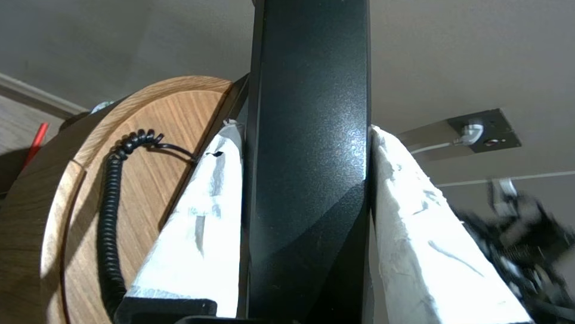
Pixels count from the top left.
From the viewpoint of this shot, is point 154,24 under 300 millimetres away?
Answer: Nope.
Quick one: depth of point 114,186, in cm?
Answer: 34.3
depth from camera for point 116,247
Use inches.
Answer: 13.2
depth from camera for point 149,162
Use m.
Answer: 0.391
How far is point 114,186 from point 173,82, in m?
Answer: 0.139
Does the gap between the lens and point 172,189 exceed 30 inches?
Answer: Nope.
